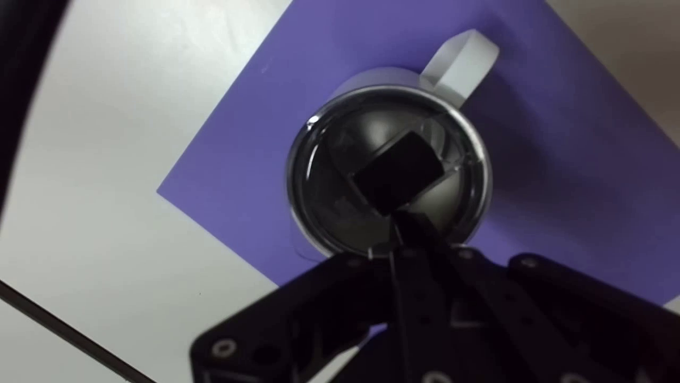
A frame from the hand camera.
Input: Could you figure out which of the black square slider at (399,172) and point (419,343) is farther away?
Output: The black square slider at (399,172).
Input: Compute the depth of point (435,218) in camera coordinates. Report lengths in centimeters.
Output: 17.8 centimeters.
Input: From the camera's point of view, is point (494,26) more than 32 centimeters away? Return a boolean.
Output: False
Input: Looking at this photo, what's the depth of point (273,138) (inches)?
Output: 10.5 inches.
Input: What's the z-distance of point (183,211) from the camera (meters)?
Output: 0.297 meters.
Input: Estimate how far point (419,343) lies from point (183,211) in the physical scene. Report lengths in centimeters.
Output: 25.9 centimeters.
